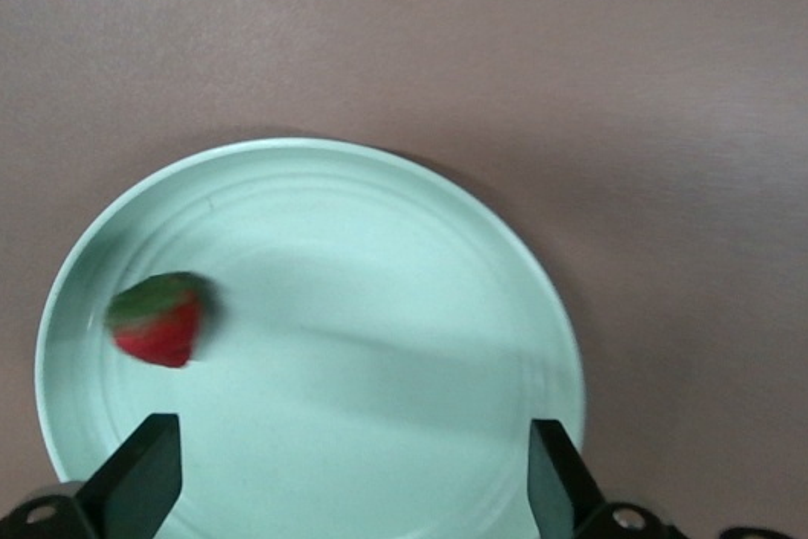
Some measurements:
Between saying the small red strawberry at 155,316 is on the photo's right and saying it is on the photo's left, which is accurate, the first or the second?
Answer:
the second
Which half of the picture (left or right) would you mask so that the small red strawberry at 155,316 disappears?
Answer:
left
